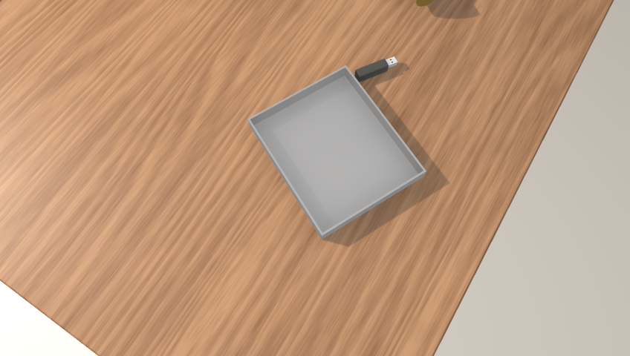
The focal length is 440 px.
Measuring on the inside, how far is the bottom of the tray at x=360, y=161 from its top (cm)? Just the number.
1.5
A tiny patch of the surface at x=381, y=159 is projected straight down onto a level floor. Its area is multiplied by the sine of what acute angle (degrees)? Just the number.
90
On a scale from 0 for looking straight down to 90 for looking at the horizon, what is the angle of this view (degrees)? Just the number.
20
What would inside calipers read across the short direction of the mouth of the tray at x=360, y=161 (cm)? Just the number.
11.7
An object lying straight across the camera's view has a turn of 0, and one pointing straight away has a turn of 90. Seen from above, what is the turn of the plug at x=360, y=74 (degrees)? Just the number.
24
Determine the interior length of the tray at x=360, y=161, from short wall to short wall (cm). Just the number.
14.0
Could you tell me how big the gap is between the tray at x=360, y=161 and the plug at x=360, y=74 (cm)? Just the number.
0.6
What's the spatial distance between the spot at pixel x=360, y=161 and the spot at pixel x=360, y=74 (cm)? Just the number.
9.7
